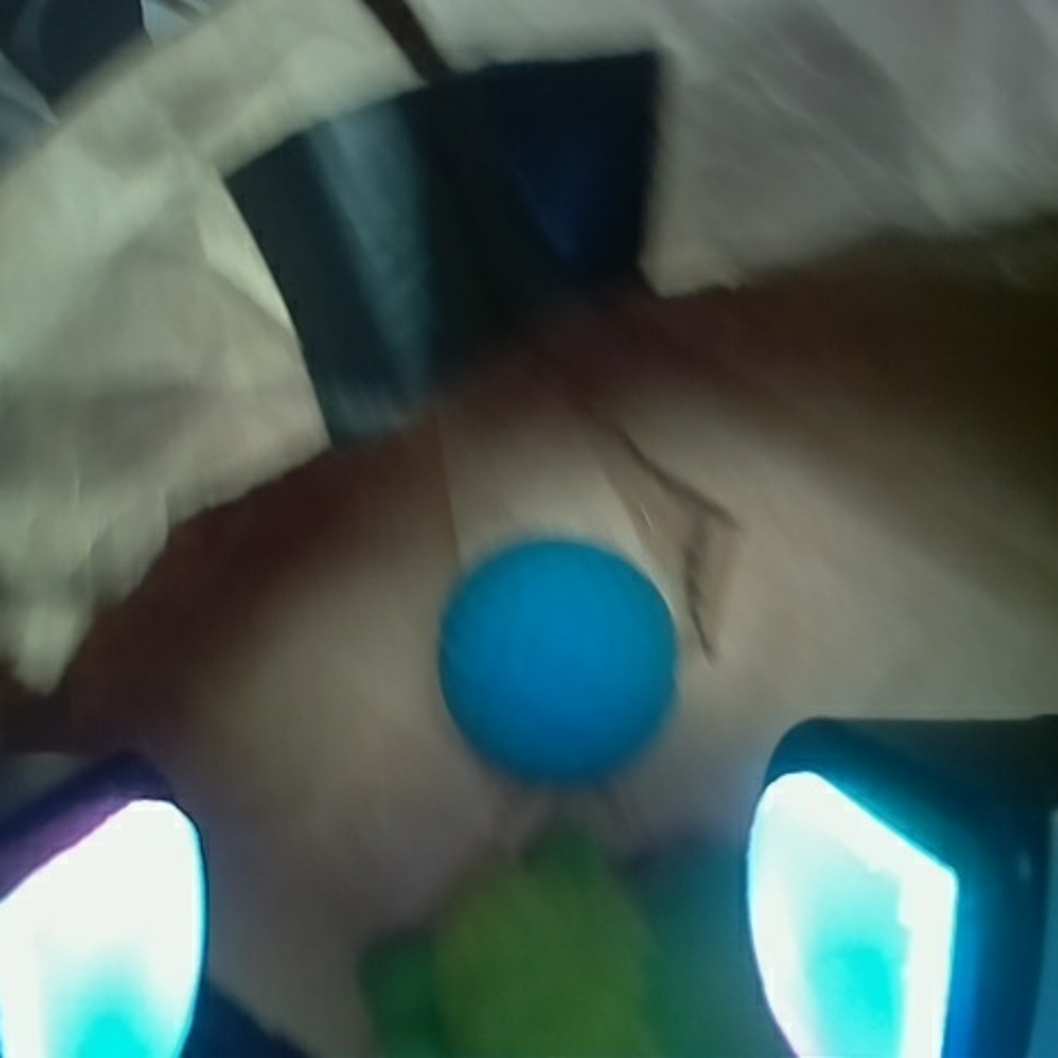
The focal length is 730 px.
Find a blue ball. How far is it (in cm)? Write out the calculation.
Position in the image: (560, 657)
Opposite edges: (557, 541), (557, 785)
Size in pixels = 785 - 541 = 244 px
Physical size ~ 4.0 cm
Depth = focal length * physical size / size in pixels = 730 * 4.0 / 244 = 12.0 cm
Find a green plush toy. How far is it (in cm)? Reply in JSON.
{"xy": [530, 951], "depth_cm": 11.3}
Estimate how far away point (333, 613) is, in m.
0.151
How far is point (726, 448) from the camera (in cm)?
14.5
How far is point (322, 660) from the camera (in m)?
0.150
